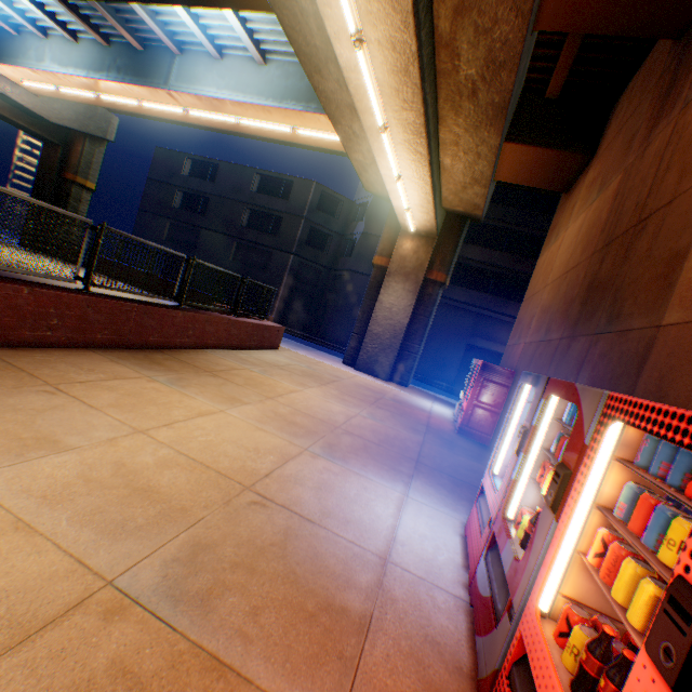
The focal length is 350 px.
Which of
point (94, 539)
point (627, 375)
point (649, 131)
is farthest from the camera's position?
point (649, 131)

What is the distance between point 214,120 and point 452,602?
1637 centimetres

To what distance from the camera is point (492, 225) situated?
23875mm

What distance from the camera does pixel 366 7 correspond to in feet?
16.0

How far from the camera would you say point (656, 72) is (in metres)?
5.91

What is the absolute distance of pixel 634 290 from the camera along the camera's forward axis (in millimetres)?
3951

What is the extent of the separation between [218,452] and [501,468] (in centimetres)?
331

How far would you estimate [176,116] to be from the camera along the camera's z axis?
14234mm

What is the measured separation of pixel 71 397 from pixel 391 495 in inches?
163

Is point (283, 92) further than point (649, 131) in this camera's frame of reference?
Yes

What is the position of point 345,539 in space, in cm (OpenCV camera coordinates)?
(-1, 181, 324)

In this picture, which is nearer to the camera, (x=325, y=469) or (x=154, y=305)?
(x=325, y=469)

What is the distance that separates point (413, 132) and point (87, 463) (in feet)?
26.4

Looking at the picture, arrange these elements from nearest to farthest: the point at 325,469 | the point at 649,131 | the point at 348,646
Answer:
1. the point at 348,646
2. the point at 325,469
3. the point at 649,131

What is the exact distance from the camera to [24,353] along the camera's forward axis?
200 inches

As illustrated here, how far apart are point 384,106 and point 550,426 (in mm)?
6822

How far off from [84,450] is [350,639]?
113 inches

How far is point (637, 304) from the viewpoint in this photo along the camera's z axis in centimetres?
376

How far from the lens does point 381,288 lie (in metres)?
14.9

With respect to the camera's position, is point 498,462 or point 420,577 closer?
point 420,577

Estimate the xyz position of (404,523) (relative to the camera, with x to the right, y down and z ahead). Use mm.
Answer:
(655, 1977, 3846)

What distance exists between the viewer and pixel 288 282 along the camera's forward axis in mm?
28453

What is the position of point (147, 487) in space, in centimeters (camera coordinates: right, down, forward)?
(-175, 124, 305)
